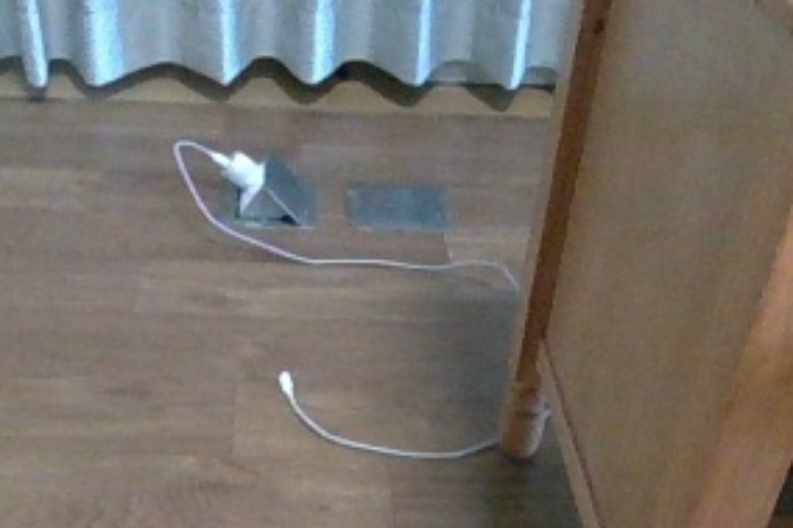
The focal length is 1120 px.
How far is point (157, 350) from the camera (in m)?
1.13
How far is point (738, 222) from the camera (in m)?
0.46
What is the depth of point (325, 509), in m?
0.94
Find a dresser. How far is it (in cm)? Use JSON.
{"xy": [727, 247], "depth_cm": 48.0}
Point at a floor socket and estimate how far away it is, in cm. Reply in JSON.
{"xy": [397, 202], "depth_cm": 145.2}
